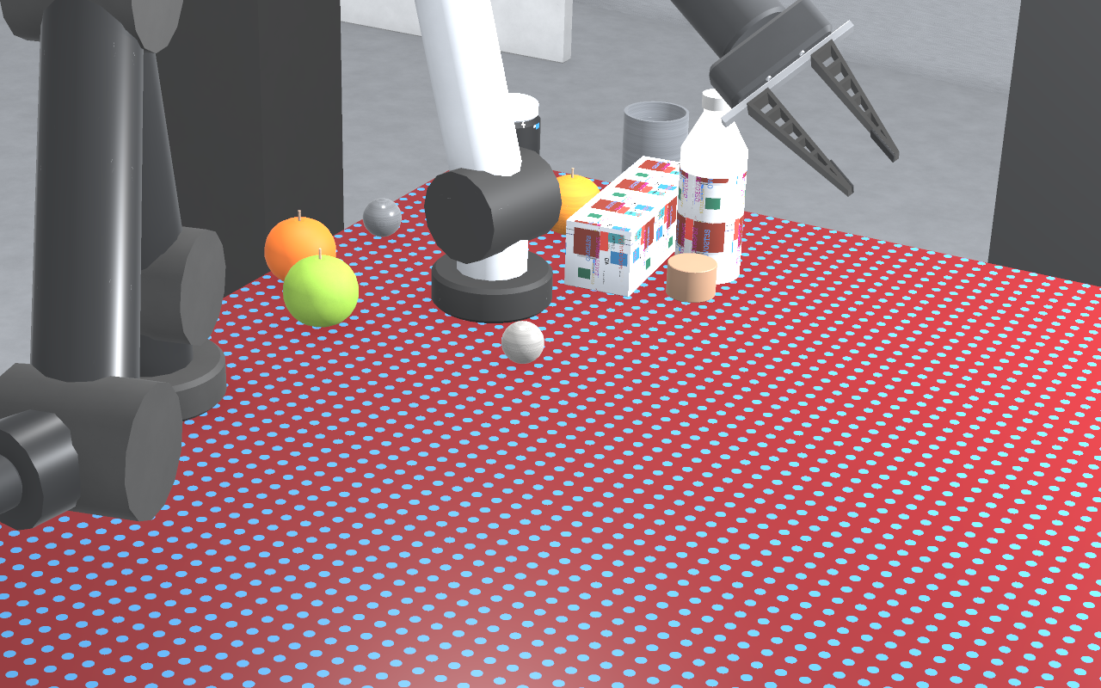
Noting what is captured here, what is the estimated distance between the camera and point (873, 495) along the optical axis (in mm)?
1648

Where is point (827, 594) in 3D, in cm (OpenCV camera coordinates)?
(20.3, 18.4, 151.1)

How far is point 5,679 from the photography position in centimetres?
138.4

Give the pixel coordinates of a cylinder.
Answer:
(691, 278)

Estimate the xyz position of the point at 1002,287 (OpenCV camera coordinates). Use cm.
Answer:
(44.9, -5.6, 204.1)

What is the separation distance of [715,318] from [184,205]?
171.8 centimetres

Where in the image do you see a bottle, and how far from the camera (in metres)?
(712, 189), 1.986 metres

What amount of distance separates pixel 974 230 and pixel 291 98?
1.392 m

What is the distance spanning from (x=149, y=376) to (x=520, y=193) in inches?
15.46

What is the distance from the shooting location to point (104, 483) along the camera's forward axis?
139.0 cm

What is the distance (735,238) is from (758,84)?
1.221ft

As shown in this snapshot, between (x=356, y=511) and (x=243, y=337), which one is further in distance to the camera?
(x=243, y=337)

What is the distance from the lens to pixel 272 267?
6.488 ft

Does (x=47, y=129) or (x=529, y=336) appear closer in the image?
(x=47, y=129)

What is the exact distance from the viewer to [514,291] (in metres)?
1.918

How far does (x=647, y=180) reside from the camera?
2.093 meters

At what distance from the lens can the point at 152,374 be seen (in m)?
1.727

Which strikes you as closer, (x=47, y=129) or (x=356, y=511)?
(x=47, y=129)

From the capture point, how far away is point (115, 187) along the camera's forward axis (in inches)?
58.14
